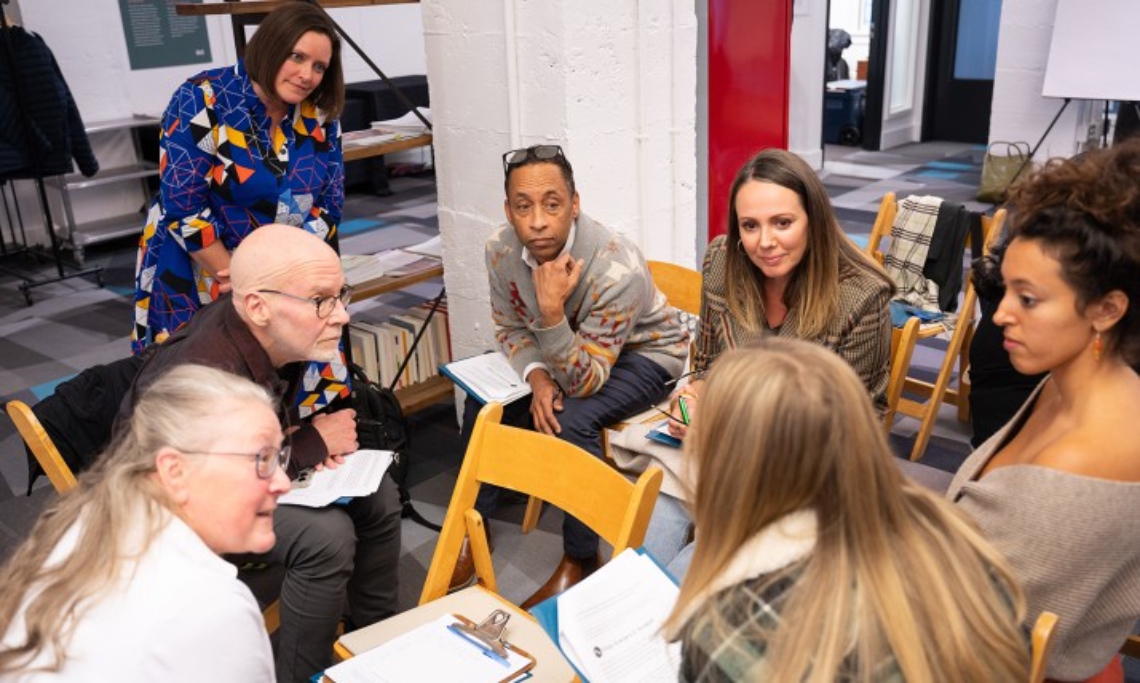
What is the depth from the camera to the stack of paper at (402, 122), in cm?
396.1
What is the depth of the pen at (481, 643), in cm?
185.3
